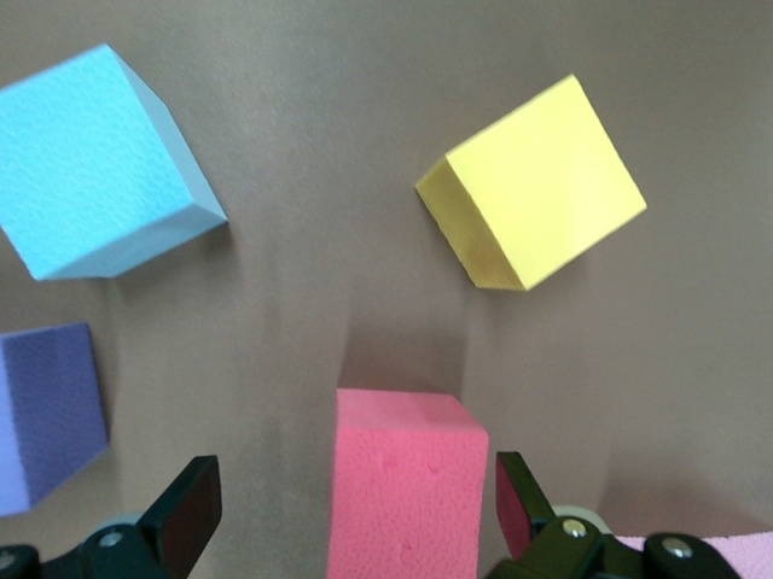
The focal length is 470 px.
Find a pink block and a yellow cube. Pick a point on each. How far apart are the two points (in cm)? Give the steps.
Pink block: at (412, 451), depth: about 17.9 cm
Yellow cube: at (538, 187), depth: about 17.9 cm
Offset across the image: about 11.3 cm
Depth offset = 17.9 - 17.9 = 0.0 cm
Distance = sqrt(offset across the image^2 + depth offset^2) = sqrt(11.3^2 + 0.0^2) = 11.3 cm
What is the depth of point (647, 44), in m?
0.247
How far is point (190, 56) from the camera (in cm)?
21.7
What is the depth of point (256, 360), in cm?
22.6
